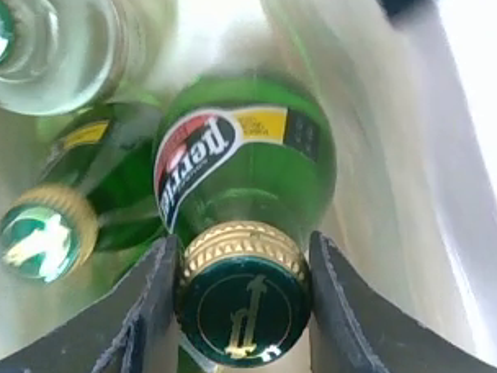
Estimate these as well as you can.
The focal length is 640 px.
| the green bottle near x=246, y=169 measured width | 4.3 cm |
